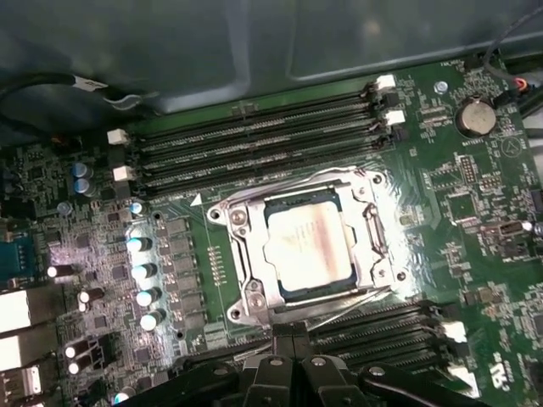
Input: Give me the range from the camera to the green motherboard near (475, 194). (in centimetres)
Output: Approximately 19.4 centimetres
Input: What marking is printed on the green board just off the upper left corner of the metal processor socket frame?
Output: There is a small white triangle printed there.
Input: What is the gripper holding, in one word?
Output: Nothing
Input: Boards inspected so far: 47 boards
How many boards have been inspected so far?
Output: 47 boards
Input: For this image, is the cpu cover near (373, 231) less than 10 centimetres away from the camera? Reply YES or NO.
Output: NO
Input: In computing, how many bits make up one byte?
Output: Eight bits
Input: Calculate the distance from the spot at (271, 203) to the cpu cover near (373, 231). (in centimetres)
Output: Approximately 5.8 centimetres
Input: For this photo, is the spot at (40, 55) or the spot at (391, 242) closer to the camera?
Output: The spot at (40, 55)
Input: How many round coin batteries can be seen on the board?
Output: Just one
